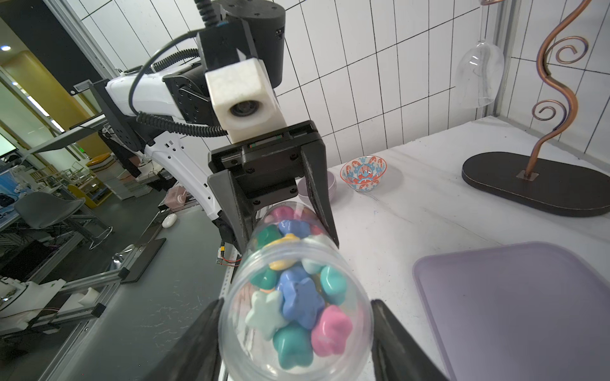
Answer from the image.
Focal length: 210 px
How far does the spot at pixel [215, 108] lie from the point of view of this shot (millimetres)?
I'd estimate 119 millimetres.
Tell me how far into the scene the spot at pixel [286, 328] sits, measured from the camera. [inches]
3.7 inches from the camera.
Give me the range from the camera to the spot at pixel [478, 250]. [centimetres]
About 36.6 centimetres from the camera.
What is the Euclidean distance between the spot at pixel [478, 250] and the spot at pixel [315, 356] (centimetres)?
About 41.3 centimetres.
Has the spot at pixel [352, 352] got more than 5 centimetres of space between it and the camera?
yep
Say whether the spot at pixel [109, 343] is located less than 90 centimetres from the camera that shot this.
yep
